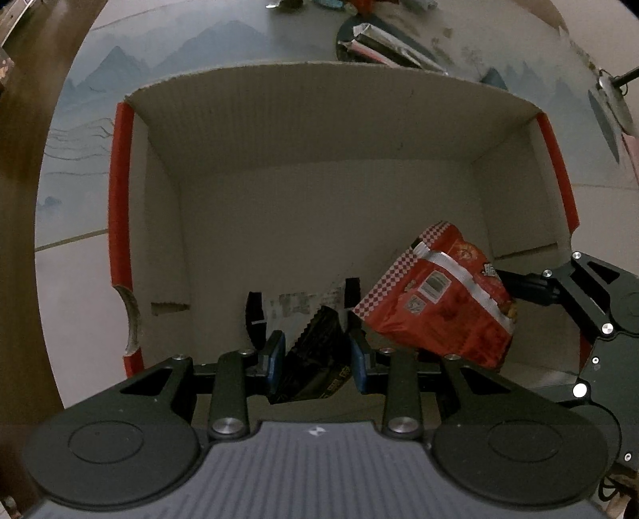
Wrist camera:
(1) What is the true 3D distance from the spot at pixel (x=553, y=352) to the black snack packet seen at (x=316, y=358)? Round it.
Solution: 20 cm
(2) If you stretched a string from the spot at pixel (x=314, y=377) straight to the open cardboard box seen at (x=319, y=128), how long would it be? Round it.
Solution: 15 cm
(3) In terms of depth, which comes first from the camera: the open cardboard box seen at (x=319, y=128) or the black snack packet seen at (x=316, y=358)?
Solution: The black snack packet
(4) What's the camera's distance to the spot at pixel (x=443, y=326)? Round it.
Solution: 16 cm
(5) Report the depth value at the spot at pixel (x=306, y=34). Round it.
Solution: 24 cm
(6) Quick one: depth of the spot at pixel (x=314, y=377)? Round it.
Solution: 14 cm
